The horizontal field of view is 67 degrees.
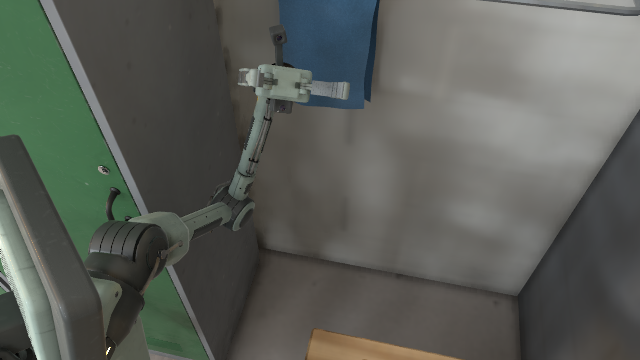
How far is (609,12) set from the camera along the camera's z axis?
2.773 feet

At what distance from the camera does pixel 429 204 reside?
151.7 cm

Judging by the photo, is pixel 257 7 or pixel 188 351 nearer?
pixel 257 7

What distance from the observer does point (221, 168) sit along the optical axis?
1304 mm

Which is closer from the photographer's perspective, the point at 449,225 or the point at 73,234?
the point at 73,234

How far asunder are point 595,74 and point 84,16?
3.319ft

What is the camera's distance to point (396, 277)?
73.02 inches

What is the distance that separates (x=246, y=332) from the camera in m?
1.71

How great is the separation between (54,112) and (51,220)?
15.42 inches

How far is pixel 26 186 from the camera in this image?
476 millimetres

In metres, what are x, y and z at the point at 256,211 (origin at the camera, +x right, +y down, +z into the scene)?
(-0.230, 0.114, 1.754)

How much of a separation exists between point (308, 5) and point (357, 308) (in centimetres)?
117.0

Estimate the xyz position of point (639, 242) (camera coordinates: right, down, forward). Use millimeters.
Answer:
(671, 131, 1019)

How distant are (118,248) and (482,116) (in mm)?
902

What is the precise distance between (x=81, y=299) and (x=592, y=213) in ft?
4.14

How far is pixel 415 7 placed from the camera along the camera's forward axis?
1040mm

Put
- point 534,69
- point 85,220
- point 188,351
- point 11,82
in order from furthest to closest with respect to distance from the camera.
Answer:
point 188,351 > point 534,69 > point 85,220 > point 11,82

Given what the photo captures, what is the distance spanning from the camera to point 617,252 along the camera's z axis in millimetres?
1106

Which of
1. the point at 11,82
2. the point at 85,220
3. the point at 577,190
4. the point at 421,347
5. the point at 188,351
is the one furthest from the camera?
the point at 421,347

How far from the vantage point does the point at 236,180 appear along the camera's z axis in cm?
104.8

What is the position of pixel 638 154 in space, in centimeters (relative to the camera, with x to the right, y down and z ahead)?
(71.2, -5.7, 108.4)

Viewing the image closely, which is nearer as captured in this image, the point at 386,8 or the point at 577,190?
the point at 386,8

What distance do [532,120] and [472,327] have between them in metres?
0.85
